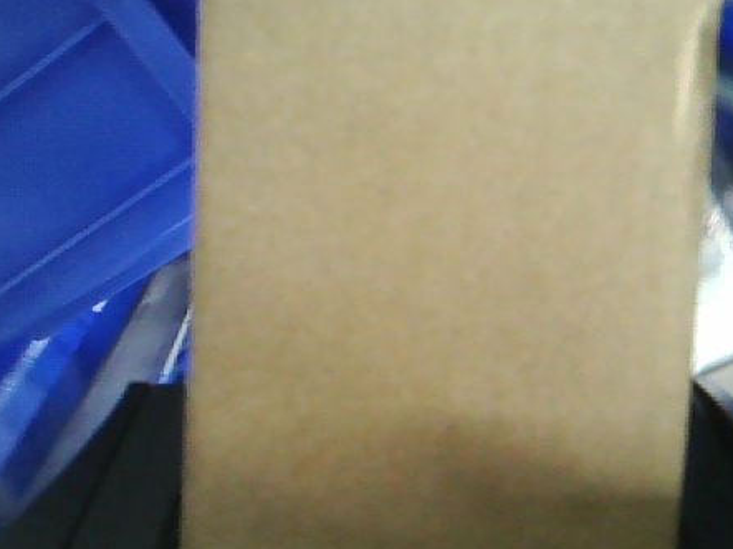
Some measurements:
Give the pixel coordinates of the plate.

I can't answer that: there isn't a plate in the photo.

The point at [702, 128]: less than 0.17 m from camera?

Yep.

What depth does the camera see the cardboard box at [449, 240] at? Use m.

0.081 m.

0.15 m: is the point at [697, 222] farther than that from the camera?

Nope.

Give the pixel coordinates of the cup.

I don't see the cup anywhere in the frame.

